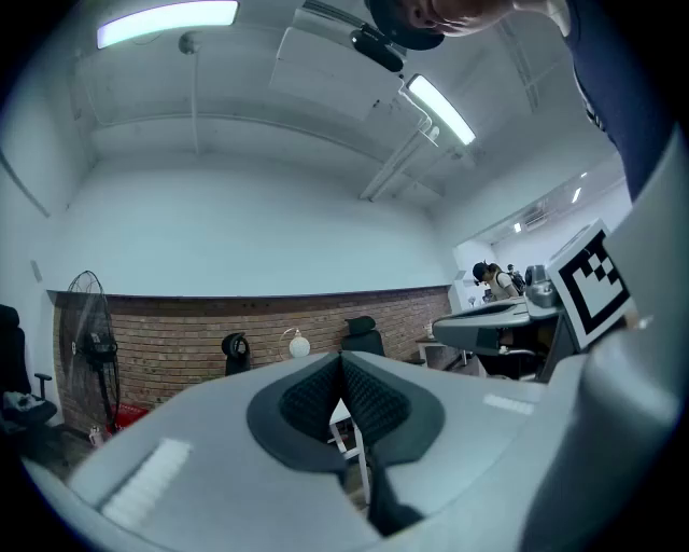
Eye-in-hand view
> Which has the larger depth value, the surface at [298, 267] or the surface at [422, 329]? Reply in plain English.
Looks like the surface at [422, 329].
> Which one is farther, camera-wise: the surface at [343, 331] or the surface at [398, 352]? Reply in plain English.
The surface at [398, 352] lies farther out.
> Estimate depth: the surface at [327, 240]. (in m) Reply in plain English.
1.62 m or so.
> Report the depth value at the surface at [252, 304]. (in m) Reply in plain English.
It's 1.26 m away.
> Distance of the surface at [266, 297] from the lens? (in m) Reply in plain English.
Looks like 1.21 m.
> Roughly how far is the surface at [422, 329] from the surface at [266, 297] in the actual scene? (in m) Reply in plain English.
My estimate is 2.09 m.
